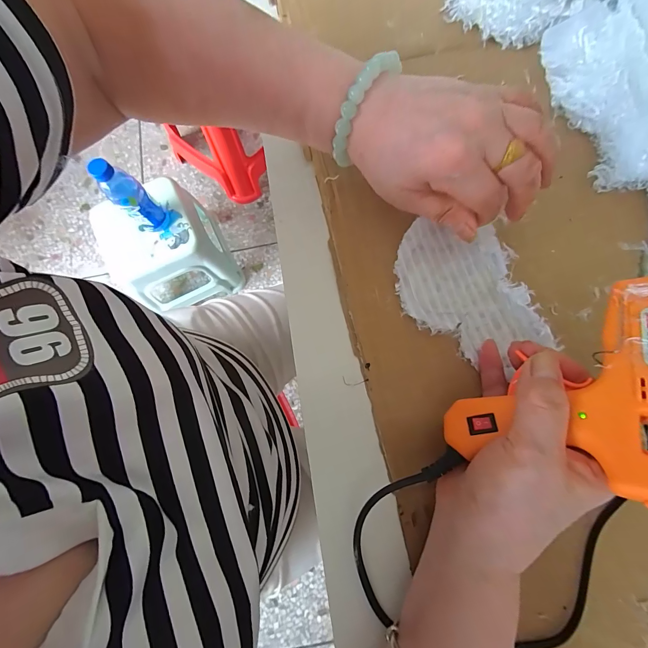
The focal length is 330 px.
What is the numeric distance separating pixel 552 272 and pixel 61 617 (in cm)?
34.3

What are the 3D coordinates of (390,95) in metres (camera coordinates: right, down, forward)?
(0.041, -0.141, 0.205)

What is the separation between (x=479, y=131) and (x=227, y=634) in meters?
0.294

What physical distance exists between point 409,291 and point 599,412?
13.1cm

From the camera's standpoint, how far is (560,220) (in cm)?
26.2

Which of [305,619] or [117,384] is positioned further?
[305,619]

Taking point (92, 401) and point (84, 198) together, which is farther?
point (84, 198)

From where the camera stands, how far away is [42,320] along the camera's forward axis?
0.154m

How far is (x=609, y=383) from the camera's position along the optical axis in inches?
6.45

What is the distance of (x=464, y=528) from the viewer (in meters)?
0.170

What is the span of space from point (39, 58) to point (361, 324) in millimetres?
227

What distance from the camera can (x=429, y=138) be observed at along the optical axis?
19.1cm

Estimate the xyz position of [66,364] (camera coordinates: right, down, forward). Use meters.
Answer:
(-0.120, 0.019, 0.153)

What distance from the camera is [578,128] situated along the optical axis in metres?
0.274

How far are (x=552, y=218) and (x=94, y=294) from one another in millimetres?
324

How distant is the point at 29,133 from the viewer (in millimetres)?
165

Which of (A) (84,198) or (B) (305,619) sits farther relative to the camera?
(A) (84,198)

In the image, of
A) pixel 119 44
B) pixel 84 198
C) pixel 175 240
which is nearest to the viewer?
pixel 119 44

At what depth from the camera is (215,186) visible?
116.9cm

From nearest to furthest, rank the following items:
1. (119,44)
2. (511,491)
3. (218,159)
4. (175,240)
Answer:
(511,491) → (119,44) → (175,240) → (218,159)

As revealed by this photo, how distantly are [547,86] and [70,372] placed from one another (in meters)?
0.395

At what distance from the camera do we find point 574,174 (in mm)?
269

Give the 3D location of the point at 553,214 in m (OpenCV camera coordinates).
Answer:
(0.182, -0.086, 0.263)
